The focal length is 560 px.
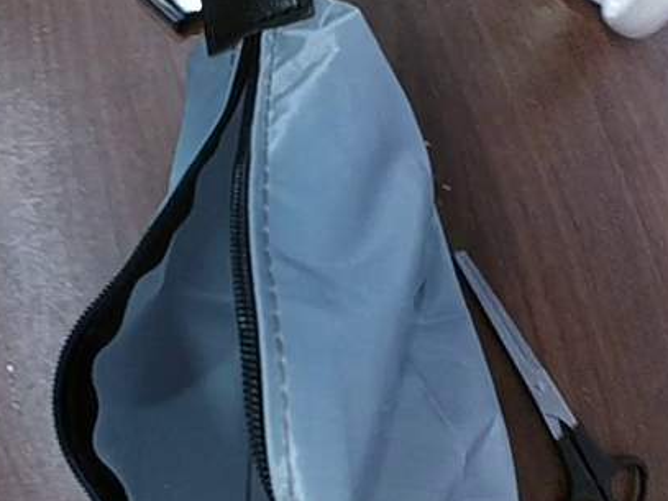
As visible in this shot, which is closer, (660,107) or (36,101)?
(36,101)

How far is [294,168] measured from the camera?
90mm

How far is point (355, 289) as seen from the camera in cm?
8.8

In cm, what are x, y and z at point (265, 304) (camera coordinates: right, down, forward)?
(-1.0, 0.8, 7.7)

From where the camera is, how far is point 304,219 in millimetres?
87

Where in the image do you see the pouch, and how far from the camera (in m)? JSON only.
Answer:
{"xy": [338, 299], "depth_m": 0.085}

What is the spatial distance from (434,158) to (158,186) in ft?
0.392

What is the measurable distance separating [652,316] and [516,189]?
0.093 meters

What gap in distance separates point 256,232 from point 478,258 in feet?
0.559

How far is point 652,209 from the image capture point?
0.250m

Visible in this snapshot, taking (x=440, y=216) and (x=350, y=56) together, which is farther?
(x=440, y=216)

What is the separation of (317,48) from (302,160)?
26mm

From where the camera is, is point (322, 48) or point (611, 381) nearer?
point (322, 48)

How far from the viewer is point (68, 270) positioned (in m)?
0.216

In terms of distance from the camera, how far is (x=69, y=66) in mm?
232

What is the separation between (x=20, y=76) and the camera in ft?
0.751

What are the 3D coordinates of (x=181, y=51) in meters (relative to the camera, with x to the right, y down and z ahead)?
(-0.069, -0.091, 0.238)

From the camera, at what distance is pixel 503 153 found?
24.5 cm
